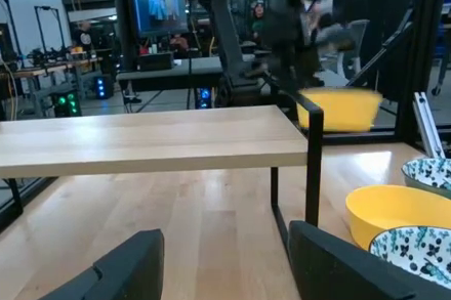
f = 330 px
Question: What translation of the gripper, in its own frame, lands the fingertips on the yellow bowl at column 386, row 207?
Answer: right 240 mm; down 128 mm; forward 291 mm

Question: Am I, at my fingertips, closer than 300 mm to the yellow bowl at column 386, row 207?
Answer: no

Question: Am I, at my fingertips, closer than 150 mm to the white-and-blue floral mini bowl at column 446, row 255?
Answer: no

